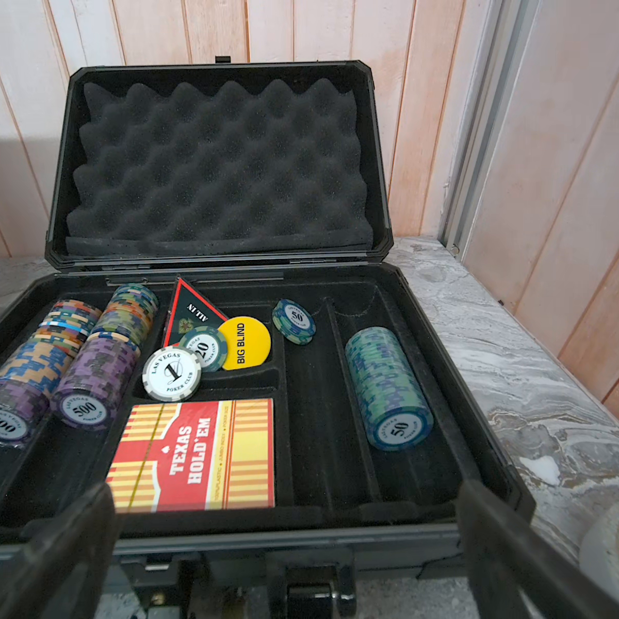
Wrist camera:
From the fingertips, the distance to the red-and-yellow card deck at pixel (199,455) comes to 0.12 metres.
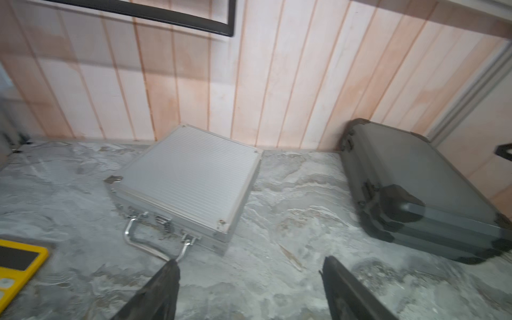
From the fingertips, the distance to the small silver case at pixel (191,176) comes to 0.24 metres.
